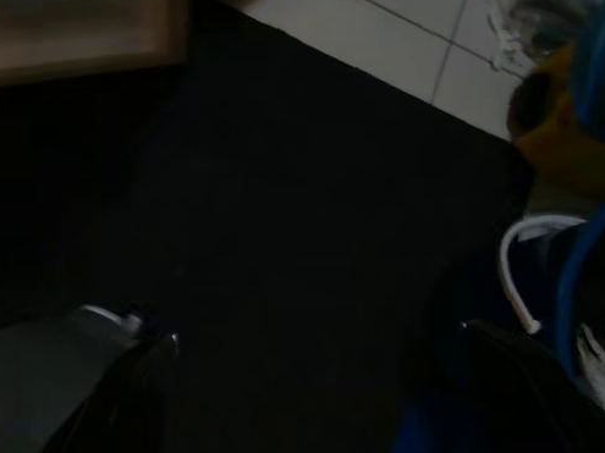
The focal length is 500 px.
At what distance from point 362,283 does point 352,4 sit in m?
0.432

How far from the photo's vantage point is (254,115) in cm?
69.8

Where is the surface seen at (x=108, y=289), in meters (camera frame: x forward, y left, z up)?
(0.613, 0.246, -0.081)

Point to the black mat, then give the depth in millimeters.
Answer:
(290,193), 691 millimeters

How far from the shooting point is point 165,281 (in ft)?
2.069

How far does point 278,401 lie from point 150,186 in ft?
1.075

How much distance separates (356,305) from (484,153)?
320mm

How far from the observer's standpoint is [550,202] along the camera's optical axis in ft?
2.595

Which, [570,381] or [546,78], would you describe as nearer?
[570,381]

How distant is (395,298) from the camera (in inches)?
27.54

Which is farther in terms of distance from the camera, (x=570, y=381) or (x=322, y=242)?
(x=322, y=242)

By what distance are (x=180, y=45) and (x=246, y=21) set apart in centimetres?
15.6

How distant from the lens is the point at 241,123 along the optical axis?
69.0 cm

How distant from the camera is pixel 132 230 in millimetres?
631

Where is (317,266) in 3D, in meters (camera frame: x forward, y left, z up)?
(0.682, -0.020, -0.056)

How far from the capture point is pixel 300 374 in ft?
2.136

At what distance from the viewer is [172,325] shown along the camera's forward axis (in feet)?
2.047
